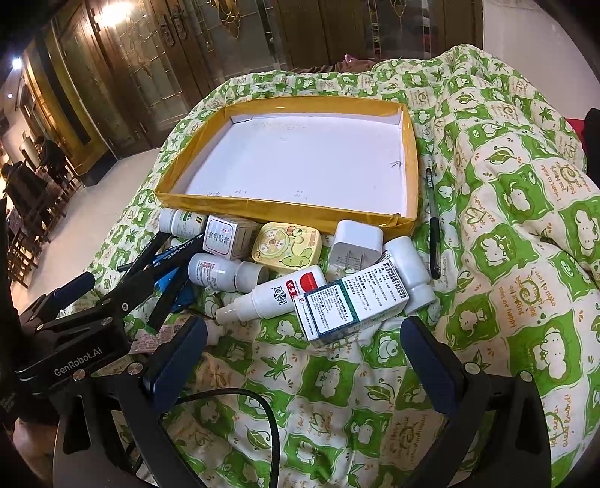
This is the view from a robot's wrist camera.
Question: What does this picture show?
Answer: A white tray with a yellow rim sits on a green and white patterned cloth, with bottles, small boxes, pens and a white charger in front of it and black gripper parts in the foreground.

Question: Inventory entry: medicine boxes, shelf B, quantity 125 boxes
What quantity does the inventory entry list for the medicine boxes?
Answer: 125 boxes

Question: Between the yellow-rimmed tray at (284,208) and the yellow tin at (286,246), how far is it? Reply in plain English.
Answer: Straight-line distance, the yellow tin at (286,246) to the yellow-rimmed tray at (284,208): 3.5 cm.

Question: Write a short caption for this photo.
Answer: Assorted small items beside a yellow-rimmed tray

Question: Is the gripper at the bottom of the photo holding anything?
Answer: No, the gripper's jaws are open and don't appear to be holding anything.

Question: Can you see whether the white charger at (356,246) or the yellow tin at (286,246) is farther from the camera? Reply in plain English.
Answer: Checking the white charger at (356,246) against the yellow tin at (286,246), the farther from the camera turns out to be the yellow tin.

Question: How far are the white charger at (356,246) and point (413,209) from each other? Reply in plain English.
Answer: From the white charger at (356,246) to point (413,209) it is 7.4 cm.

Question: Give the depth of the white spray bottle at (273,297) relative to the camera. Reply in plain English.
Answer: The camera's distance to the white spray bottle at (273,297) comes out to 17.7 cm.

